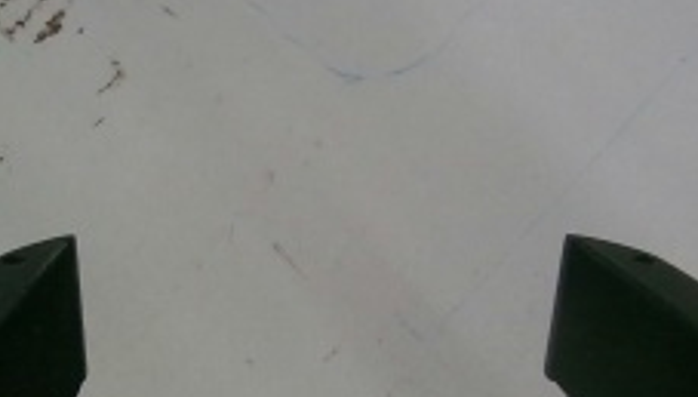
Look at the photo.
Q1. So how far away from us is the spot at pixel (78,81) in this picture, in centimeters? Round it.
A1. 25

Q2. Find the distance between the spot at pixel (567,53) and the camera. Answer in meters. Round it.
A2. 0.27

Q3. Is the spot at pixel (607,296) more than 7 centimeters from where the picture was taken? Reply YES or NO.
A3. YES

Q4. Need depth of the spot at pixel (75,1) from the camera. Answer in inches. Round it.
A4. 10

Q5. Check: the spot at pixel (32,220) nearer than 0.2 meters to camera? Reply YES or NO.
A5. NO

